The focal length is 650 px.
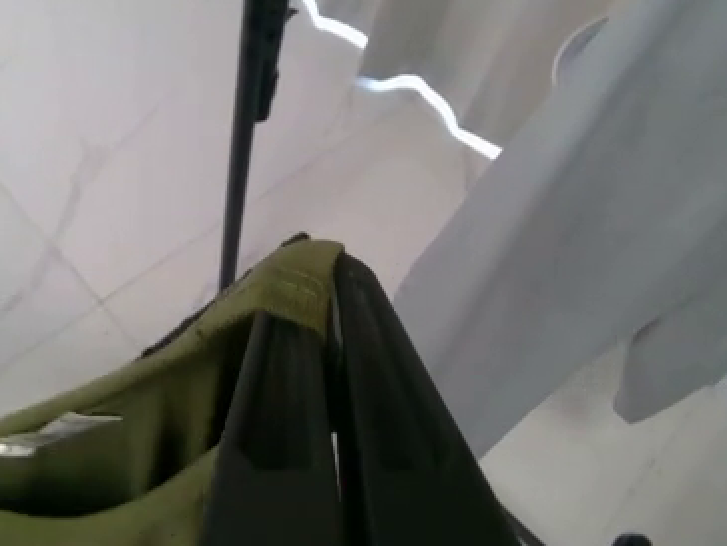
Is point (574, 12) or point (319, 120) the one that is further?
point (319, 120)

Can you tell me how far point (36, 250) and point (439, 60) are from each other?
88.3 centimetres

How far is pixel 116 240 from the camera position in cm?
109.8

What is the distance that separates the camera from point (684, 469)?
1156mm

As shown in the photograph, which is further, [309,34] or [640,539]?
[309,34]

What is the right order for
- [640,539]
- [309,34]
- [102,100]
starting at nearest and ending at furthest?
[640,539] < [102,100] < [309,34]

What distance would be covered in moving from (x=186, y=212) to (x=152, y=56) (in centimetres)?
40.8

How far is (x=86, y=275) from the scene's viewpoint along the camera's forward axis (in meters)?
1.05

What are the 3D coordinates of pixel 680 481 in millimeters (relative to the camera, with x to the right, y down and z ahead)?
(514, 344, 1142)

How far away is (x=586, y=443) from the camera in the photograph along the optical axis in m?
1.13

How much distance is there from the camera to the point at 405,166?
1.35m

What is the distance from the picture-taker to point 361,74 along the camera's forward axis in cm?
143.9

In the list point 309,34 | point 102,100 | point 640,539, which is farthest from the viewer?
point 309,34

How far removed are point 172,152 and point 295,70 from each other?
35.9 centimetres

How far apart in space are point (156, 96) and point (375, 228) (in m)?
0.52

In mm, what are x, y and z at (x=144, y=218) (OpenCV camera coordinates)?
(-401, -101, 1135)

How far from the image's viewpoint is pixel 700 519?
3.656ft

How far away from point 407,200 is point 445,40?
1.086 feet

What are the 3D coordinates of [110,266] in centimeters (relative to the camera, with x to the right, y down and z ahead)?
(-44.0, -1.3, 107.0)

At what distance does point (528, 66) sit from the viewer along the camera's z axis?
1.24m

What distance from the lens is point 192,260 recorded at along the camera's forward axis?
43.98 inches

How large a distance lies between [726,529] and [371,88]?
3.419 feet
